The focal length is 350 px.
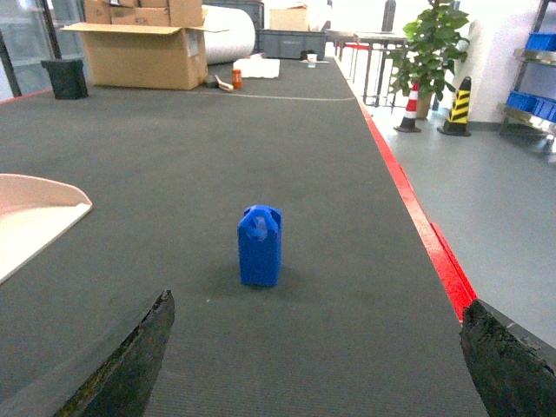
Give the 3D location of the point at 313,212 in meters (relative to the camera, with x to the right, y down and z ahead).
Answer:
(0.049, -0.005, 0.601)

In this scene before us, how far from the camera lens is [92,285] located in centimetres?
41.9

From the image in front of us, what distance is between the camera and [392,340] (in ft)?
1.17

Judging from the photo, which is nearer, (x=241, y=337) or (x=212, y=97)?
(x=241, y=337)

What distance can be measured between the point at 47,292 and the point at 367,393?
0.37m

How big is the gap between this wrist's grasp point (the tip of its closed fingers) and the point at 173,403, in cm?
25.8

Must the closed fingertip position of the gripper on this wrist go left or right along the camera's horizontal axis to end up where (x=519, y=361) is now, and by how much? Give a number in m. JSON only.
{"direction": "right", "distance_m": 0.043}

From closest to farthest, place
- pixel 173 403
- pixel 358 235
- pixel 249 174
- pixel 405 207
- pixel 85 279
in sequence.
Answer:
pixel 173 403, pixel 85 279, pixel 358 235, pixel 405 207, pixel 249 174

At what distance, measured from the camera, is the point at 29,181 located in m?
0.56

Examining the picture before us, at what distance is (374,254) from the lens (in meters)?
0.49

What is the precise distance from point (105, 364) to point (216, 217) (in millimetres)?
508

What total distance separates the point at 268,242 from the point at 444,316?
0.21 metres

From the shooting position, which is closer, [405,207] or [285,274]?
[285,274]

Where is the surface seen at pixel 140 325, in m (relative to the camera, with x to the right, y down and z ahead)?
(-0.034, 0.026, 0.081)

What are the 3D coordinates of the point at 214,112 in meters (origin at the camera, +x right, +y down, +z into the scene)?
(-0.241, -0.354, 1.193)

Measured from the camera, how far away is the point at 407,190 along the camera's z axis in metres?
0.69

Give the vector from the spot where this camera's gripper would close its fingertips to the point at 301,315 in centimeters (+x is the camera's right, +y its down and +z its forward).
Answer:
(1.0, 8.8, 28.2)

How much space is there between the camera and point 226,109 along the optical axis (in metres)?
1.22

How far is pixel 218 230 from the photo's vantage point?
0.54 meters

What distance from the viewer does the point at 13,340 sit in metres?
0.35

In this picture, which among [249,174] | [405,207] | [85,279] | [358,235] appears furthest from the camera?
[249,174]

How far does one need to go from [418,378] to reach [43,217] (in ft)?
1.87

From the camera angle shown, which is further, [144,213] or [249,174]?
[249,174]

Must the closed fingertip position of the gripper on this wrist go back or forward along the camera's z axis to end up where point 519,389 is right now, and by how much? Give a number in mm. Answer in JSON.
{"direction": "back", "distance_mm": 23}

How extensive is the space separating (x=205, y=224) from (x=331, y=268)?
0.22m

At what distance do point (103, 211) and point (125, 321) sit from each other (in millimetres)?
560

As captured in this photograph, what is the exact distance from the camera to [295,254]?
485 mm
